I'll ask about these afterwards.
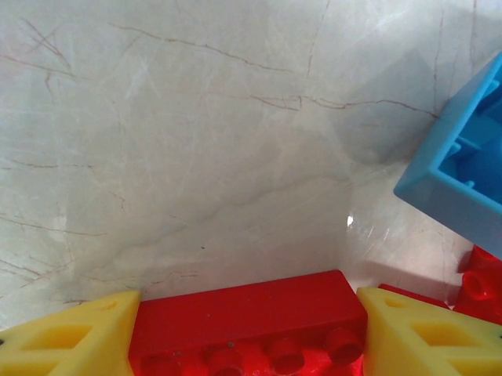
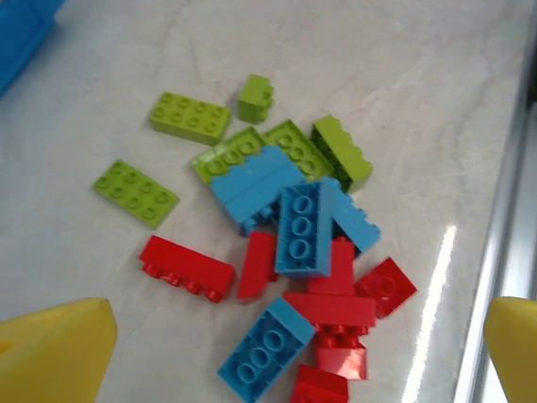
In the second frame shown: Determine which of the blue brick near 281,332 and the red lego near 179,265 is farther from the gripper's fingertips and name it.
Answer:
The red lego.
